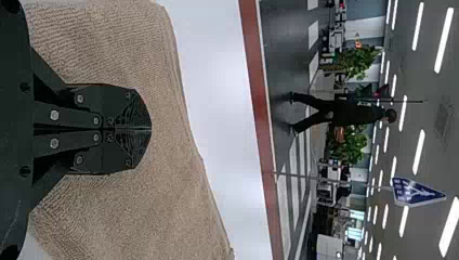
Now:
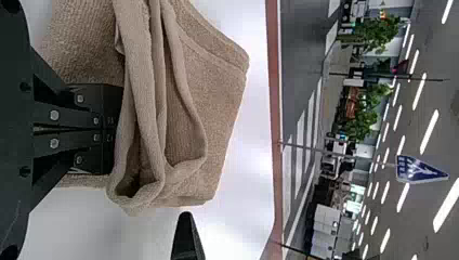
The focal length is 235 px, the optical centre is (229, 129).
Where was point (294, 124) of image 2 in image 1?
[286, 153]
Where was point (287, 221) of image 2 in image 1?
[288, 256]
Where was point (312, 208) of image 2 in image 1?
[313, 239]
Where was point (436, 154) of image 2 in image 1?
[431, 173]
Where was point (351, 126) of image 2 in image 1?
[342, 150]
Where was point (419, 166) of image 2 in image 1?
[415, 187]
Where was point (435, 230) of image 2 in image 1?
[443, 253]
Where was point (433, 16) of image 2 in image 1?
[404, 44]
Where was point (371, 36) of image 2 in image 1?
[351, 64]
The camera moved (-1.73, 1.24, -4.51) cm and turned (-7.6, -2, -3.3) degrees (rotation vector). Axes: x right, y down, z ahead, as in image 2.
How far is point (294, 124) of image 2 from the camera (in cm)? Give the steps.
Same point in image 1: (286, 153)
Lens distortion: small
With the camera's turn undone = (286, 153) rotated by (7.6, 2, 3.3) degrees = (294, 125)
Shift in y = 125 - 124 = 1 px, too small to triangulate
Depth by eye ≈ 460.0 cm
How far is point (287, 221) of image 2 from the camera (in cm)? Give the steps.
Same point in image 1: (288, 256)
Lens distortion: small
With the camera's turn undone = (288, 256) rotated by (7.6, 2, 3.3) degrees = (287, 222)
Shift in y = 222 - 221 = 1 px, too small to triangulate
Depth by eye ≈ 551.3 cm
